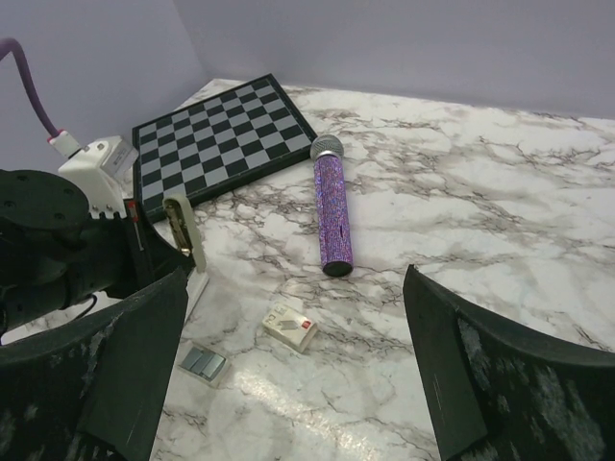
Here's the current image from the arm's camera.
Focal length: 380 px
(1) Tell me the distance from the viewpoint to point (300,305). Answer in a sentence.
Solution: From the viewpoint of this photo, point (300,305) is 17.1 inches away.
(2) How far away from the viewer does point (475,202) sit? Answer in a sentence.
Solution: The camera is separated from point (475,202) by 18.8 inches.
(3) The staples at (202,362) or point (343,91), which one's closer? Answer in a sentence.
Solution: Between point (343,91) and the staples at (202,362), the one more in the foreground is the staples at (202,362).
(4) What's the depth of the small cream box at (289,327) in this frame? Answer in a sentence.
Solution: The small cream box at (289,327) lies at roughly 15.7 inches from the camera.
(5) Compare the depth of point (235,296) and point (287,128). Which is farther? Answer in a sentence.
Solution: Comparing point (287,128) and point (235,296), the more distant object is point (287,128).
